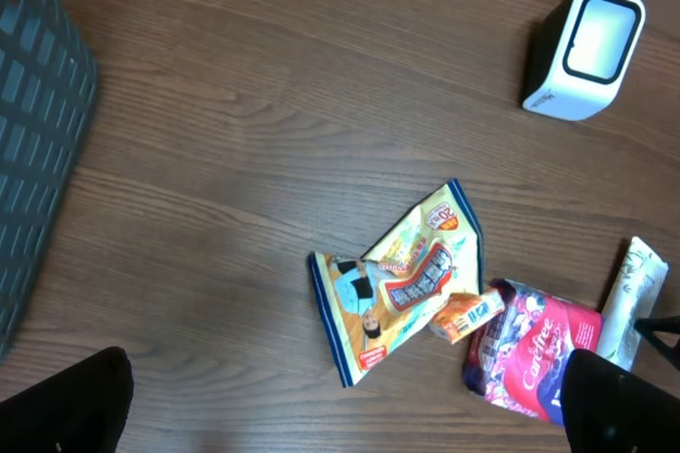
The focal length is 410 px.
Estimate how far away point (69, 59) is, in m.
0.331
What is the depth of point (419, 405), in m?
0.473
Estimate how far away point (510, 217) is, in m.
0.499
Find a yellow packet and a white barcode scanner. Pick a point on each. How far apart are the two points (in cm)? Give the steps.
Yellow packet: at (382, 291), depth ≈ 41.9 cm
White barcode scanner: at (586, 37), depth ≈ 43.4 cm
Offset across the image ≈ 34.9 cm
Depth offset = 43.4 - 41.9 = 1.5 cm
Straight-line distance = √(offset across the image² + depth offset²) = √(34.9² + 1.5²) = 34.9 cm
